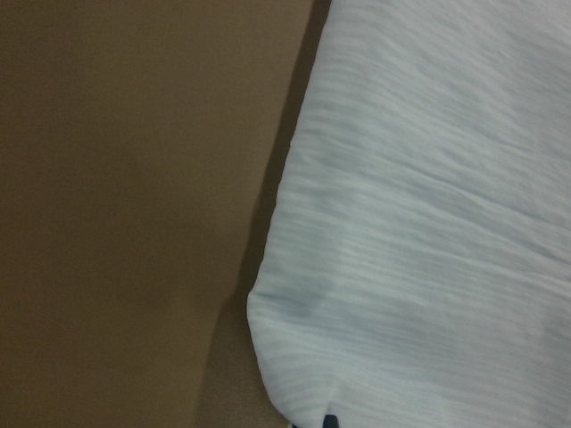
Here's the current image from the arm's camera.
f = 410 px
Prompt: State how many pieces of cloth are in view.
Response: There is one piece of cloth in view.

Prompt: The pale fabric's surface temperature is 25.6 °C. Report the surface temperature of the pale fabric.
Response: 25.6 °C

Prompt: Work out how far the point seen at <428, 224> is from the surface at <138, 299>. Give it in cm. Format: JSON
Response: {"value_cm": 12.5}

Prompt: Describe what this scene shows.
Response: A pale, bluish-white cloth with fine creases lies on a plain brown surface. The cloth fills the right side of the view, and the brown surface is bare on the left. A small dark object is partly visible at the bottom edge.

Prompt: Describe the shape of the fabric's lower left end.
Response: It comes to a blunt corner and then slants down to the right.

